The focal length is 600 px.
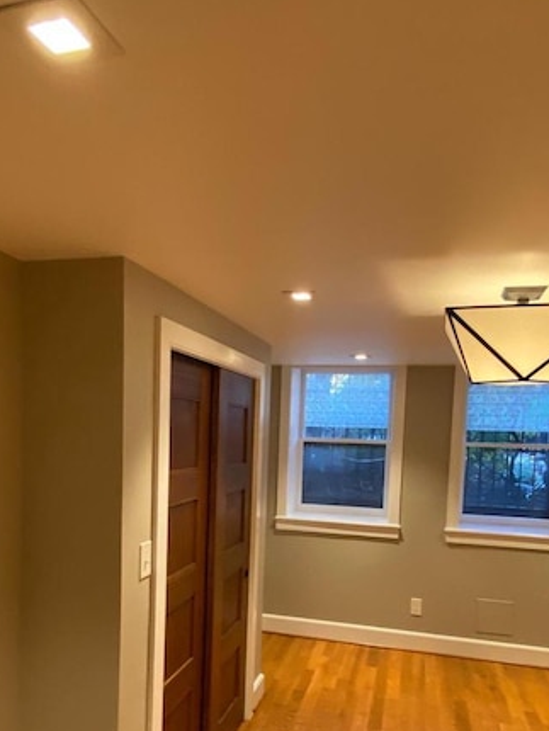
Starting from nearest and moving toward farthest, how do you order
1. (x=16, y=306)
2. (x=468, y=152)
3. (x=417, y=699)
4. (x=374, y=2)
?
(x=374, y=2) < (x=468, y=152) < (x=16, y=306) < (x=417, y=699)

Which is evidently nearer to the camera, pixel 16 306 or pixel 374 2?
pixel 374 2

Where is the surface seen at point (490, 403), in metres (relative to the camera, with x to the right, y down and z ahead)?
(1.64, 0.34, 4.59)

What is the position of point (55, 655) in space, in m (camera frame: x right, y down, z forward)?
(-0.74, 0.99, 1.86)

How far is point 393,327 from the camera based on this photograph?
10.3 feet

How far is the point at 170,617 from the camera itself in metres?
2.33

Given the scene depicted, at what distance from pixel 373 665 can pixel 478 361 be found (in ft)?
9.37

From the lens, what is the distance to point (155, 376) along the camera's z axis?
2.09 meters

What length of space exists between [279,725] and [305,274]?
104 inches

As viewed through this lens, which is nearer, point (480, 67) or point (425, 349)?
point (480, 67)

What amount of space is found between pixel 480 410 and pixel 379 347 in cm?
125

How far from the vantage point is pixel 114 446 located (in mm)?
1870

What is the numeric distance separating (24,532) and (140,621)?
19.6 inches

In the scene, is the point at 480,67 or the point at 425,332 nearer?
the point at 480,67

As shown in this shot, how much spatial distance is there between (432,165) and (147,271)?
106 cm

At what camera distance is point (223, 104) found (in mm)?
1093

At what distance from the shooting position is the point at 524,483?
454 centimetres

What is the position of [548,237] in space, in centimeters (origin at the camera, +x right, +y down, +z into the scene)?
(72, -31, 167)

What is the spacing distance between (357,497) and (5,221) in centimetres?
371

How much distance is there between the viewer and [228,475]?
117 inches

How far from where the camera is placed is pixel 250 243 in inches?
71.4

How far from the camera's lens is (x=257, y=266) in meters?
2.03

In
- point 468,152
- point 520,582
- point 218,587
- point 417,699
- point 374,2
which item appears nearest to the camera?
point 374,2
